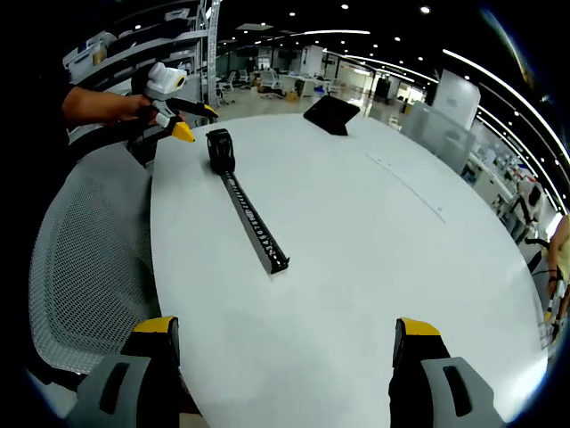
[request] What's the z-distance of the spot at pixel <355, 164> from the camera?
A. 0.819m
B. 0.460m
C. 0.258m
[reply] B.
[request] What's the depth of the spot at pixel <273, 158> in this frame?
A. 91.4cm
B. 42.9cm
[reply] B.
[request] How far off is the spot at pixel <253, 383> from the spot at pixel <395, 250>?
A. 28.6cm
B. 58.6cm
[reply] A.
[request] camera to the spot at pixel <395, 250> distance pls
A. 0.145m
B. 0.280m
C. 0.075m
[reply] B.
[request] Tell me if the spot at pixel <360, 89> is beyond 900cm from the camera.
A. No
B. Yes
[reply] A.
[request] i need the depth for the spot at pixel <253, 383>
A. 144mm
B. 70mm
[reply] A.
